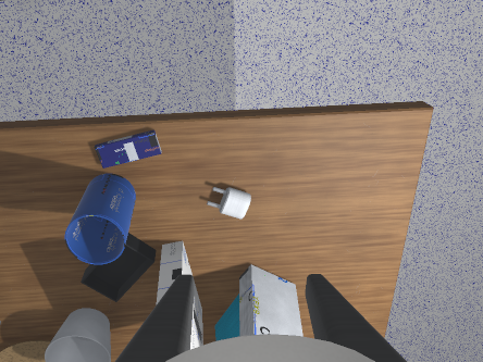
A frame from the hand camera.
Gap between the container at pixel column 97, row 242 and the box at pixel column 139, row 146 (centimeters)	0.9
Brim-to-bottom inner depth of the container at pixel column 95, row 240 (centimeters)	9.1
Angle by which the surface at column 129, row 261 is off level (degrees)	0
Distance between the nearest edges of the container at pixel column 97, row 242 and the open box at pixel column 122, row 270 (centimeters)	1.6
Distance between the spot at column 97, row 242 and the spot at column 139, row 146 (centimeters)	11.1
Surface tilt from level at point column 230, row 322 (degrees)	90
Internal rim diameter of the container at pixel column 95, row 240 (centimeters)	5.3
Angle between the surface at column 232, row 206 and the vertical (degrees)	89
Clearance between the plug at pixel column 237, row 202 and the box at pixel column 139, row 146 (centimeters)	6.8
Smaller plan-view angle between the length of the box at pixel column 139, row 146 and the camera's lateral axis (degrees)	12
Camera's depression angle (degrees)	64
